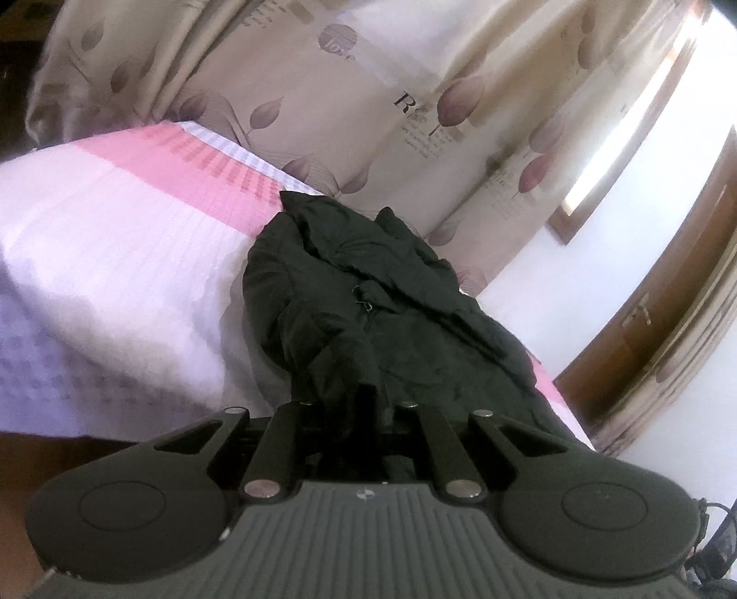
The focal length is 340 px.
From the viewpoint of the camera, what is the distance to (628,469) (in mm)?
54

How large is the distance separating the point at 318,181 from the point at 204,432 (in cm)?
74.8

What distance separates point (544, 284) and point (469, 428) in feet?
3.47

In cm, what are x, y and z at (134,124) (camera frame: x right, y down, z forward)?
(-48.0, -38.5, 51.4)

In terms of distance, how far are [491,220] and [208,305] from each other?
2.465 ft

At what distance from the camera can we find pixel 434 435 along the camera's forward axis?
3.14 inches

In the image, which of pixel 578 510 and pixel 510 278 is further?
pixel 510 278

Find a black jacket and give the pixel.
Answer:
(368, 295)

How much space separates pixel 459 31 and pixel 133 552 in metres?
0.87

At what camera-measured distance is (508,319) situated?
104.1cm

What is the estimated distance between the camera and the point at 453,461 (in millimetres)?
68

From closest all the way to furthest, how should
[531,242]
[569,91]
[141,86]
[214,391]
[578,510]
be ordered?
[578,510], [214,391], [141,86], [569,91], [531,242]

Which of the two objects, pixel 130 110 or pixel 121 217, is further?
pixel 130 110

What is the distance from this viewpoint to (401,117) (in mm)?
683

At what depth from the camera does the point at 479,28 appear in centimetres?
53.8

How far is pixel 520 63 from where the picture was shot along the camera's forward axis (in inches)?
22.75

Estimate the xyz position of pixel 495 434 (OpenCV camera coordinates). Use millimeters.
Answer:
(33, 31, 77)

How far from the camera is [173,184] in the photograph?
34.5 cm
